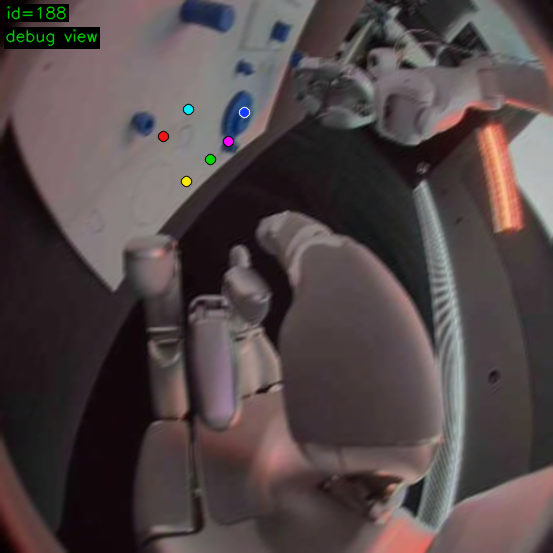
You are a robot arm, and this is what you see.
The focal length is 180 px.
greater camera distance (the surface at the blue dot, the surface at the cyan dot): the surface at the blue dot
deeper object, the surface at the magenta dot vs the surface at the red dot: the surface at the magenta dot
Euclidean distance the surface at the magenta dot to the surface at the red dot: 5 in
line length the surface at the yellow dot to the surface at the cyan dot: 3 in
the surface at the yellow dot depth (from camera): 9 in
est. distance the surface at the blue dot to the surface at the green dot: 3 in
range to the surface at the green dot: 10 in
